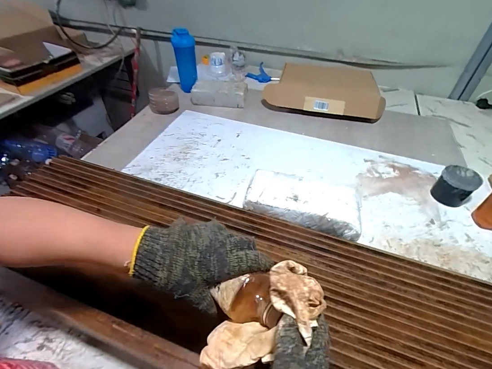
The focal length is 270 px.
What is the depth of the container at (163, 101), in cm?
98.5
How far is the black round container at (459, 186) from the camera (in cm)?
67.4
